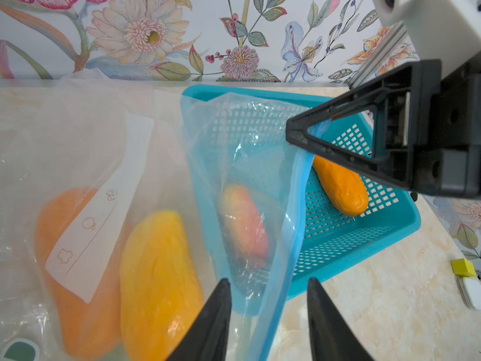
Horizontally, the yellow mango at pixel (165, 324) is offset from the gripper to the left.
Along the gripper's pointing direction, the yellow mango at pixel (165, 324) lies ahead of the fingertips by 17 millimetres.
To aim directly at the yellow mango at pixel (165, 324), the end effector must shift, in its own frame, down.
